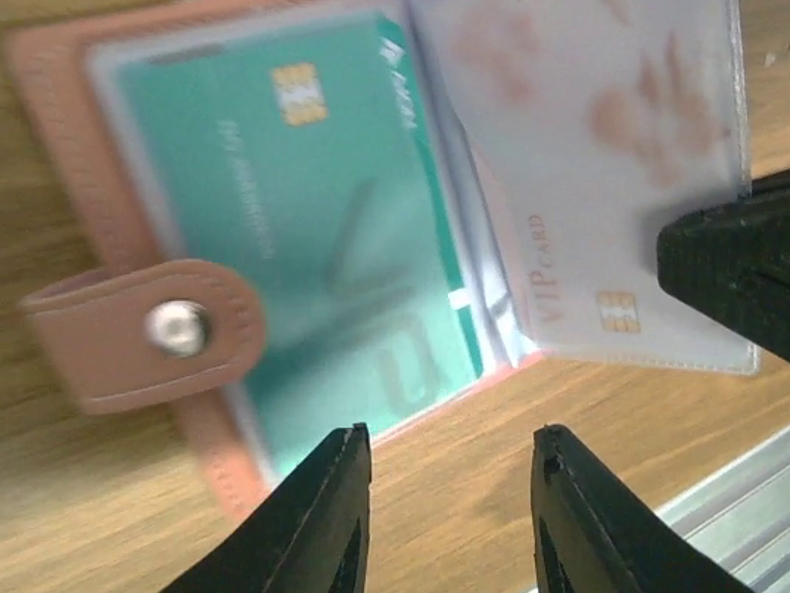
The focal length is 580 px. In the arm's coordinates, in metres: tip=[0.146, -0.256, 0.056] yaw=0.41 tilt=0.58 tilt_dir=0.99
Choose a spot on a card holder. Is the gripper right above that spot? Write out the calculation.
Card holder: pixel (161, 325)
Going straight down, the gripper lands at: (365, 390)
Error right in the image ≈ -0.040 m
Error up in the image ≈ 0.025 m
Image right, in the arm's axes = (cos(yaw), sin(yaw)) = (cos(0.41), sin(0.41)) = (0.917, 0.399)
Image up, in the arm's axes = (-sin(yaw), cos(yaw)) = (-0.399, 0.917)
Move = error right · image right + error up · image up = -0.040 · (0.917, 0.399) + 0.025 · (-0.399, 0.917) = (-0.047, 0.007) m
Goal = tip + move = (0.146, -0.256) + (-0.047, 0.007) = (0.099, -0.249) m
Distance to move = √((-0.047)² + 0.007²) = 0.048 m
Lined up (within 0.02 m)? 0.048 ≥ 0.02, so no
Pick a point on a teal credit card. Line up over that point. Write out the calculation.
Teal credit card: pixel (286, 143)
Going straight down, the gripper lands at: (365, 390)
Error right in the image ≈ -0.015 m
Error up in the image ≈ 0.054 m
Image right, in the arm's axes = (cos(yaw), sin(yaw)) = (cos(0.41), sin(0.41)) = (0.917, 0.399)
Image up, in the arm's axes = (-sin(yaw), cos(yaw)) = (-0.399, 0.917)
Move = error right · image right + error up · image up = -0.015 · (0.917, 0.399) + 0.054 · (-0.399, 0.917) = (-0.035, 0.044) m
Goal = tip + move = (0.146, -0.256) + (-0.035, 0.044) = (0.111, -0.212) m
Distance to move = √((-0.035)² + 0.044²) = 0.056 m
Lined up before the move (within 0.02 m)? 0.056 ≥ 0.02, so no
